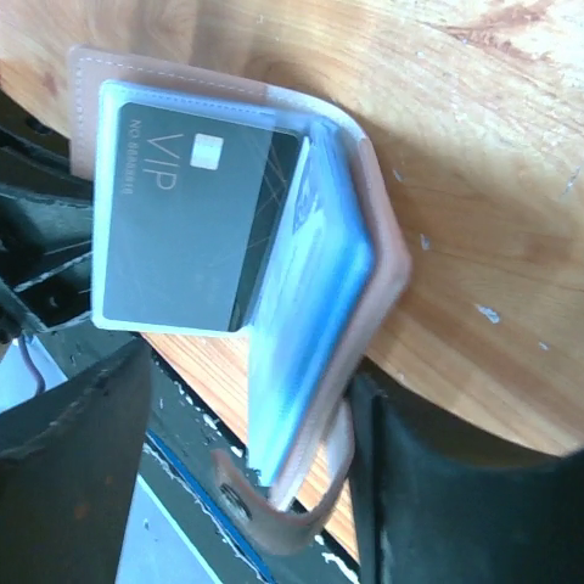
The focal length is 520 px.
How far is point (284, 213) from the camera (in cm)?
16.5
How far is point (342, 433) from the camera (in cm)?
12.8
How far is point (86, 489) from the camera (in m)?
0.10
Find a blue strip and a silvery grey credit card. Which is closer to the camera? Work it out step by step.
Blue strip: pixel (173, 461), depth ~ 32.8 cm
Silvery grey credit card: pixel (202, 167), depth ~ 15.6 cm
Depths: 15.6 < 32.8
Closer: silvery grey credit card
